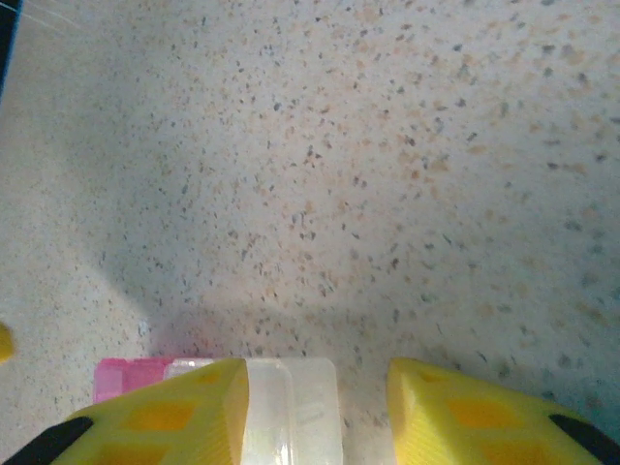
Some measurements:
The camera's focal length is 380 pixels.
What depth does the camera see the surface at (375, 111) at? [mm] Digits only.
115
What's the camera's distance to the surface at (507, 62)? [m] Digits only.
0.092
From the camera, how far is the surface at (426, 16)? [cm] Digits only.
10.8
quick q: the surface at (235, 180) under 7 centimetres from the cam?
no
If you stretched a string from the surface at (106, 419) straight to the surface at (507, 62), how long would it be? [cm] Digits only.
11.4
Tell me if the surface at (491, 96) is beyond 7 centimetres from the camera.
yes
